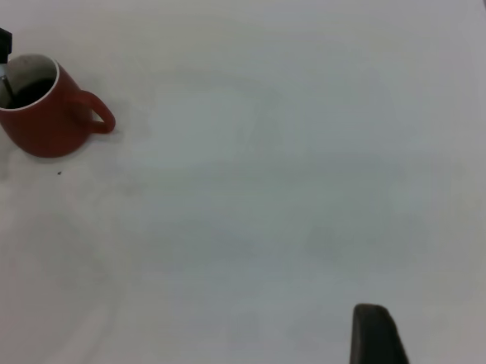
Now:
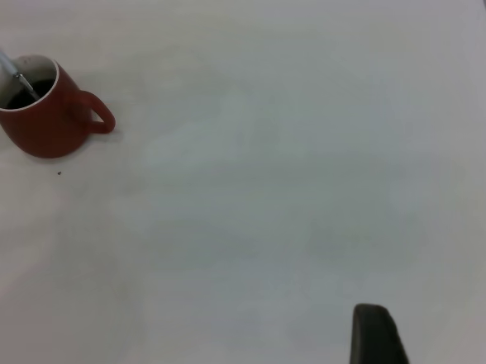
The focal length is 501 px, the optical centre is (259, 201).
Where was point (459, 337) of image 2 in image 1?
[460, 337]
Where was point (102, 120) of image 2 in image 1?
[102, 120]
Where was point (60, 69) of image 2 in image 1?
[61, 69]
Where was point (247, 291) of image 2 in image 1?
[247, 291]
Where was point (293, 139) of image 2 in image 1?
[293, 139]
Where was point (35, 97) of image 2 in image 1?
[34, 97]
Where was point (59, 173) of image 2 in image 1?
[59, 173]
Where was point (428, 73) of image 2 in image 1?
[428, 74]
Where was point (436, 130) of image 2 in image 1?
[436, 131]
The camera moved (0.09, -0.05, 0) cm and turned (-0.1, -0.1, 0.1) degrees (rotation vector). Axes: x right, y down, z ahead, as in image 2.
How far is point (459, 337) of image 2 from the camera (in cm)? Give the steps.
Same point in image 1: (460, 337)
Lens distortion: small
With the camera's turn undone = (460, 337) rotated by (0.1, 0.1, -0.1) degrees = (461, 336)
Disparity in x = 461 - 459 = 2 px, too small to triangulate
Estimated depth: about 45.9 cm
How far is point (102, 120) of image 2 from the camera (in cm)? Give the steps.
Same point in image 1: (102, 120)
Lens distortion: small
With the camera's turn undone = (102, 120) rotated by (0.1, 0.1, -0.1) degrees = (103, 119)
Disparity in x = 103 - 102 = 1 px, too small to triangulate
Estimated depth: about 59.2 cm
